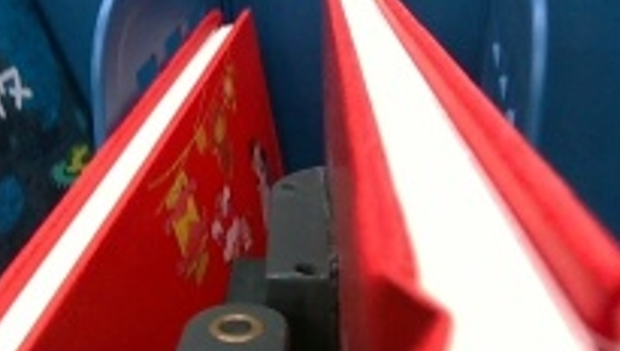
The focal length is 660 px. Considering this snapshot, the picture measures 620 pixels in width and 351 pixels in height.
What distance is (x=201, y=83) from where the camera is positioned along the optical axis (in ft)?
0.488

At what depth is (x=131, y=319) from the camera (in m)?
0.109

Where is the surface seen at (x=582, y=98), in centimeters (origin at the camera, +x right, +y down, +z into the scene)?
(8.4, -2.4, 20.3)

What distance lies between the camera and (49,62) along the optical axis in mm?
216

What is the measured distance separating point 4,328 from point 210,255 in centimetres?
6.0

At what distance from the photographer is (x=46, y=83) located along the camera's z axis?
213mm

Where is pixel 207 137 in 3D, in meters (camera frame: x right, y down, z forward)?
(-0.023, -0.009, 0.149)

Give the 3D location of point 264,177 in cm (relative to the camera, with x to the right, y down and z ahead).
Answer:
(-1.3, 0.1, 19.4)

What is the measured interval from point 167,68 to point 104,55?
0.097 feet

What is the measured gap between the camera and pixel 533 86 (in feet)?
0.379

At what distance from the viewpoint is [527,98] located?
119 millimetres

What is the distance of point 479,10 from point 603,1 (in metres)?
0.034

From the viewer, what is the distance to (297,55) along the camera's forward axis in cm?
20.8

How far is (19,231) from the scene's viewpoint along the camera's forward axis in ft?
0.639

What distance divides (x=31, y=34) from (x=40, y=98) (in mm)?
20

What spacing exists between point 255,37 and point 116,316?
108 millimetres

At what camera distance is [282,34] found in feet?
0.672

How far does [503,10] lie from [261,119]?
2.93 inches
